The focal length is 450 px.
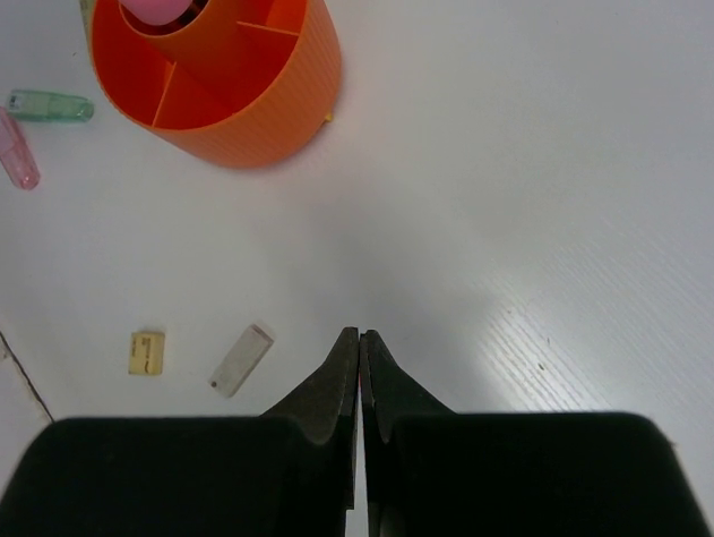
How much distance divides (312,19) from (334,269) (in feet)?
0.53

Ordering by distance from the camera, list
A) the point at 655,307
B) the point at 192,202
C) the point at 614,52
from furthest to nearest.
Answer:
the point at 192,202, the point at 614,52, the point at 655,307

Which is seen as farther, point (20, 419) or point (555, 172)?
point (20, 419)

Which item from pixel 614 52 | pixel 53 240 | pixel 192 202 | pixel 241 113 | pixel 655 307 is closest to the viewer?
pixel 241 113

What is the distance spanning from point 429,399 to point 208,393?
29.2 cm

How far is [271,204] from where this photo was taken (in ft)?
1.14

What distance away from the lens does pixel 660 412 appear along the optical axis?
0.27 metres

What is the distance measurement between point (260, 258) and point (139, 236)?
0.367 ft

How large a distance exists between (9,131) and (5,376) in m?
0.22

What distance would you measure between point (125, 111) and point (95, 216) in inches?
5.65

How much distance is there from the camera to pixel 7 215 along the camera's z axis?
1.337ft

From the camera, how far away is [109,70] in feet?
0.94

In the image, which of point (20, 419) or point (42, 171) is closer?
point (20, 419)

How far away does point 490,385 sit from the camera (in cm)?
29.4

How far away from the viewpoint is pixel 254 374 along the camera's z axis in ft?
1.10

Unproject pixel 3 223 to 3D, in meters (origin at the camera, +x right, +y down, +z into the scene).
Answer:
(-0.320, -0.040, 0.407)

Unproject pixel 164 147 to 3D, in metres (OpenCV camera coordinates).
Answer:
(-0.161, -0.101, 0.376)

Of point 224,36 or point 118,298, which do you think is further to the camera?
point 118,298

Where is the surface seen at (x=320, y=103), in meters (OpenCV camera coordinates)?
(-0.024, -0.108, 0.295)

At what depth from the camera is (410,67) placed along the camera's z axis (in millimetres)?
333

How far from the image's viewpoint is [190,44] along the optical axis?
252mm

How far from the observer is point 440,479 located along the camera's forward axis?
31mm

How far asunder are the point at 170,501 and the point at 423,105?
332mm
